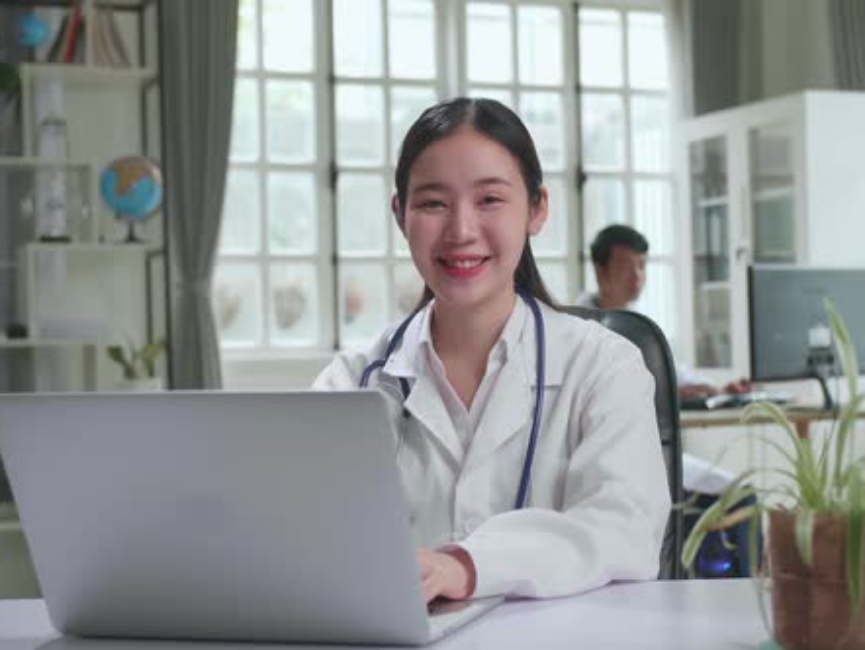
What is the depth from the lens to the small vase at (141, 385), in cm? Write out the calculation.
Edges: (118, 386), (163, 384)
Actual size across the line of sight: about 16.8 cm
Size in pixels = sqrt((163 - 118)^2 + (386 - 384)^2) = 45 px
Focal length: about 1400 px
Depth = focal length * actual size / size in pixels = 1400 * 16.8 / 45 = 522.7 cm
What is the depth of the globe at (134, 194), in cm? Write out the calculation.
Edges: (130, 155), (130, 242)
Actual size across the line of sight: about 32.2 cm
Size in pixels = 242 - 155 = 87 px
Depth = focal length * actual size / size in pixels = 1400 * 32.2 / 87 = 518.2 cm
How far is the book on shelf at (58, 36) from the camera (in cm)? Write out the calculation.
Edges: (65, 14), (49, 62)
Actual size across the line of sight: about 19.3 cm
Size in pixels = sqrt((65 - 49)^2 + (62 - 14)^2) = 51 px
Depth = focal length * actual size / size in pixels = 1400 * 19.3 / 51 = 529.8 cm
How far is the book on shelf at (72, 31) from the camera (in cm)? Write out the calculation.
Edges: (80, 6), (68, 63)
Actual size across the line of sight: about 22.0 cm
Size in pixels = sqrt((80 - 68)^2 + (63 - 6)^2) = 58 px
Depth = focal length * actual size / size in pixels = 1400 * 22.0 / 58 = 531.0 cm
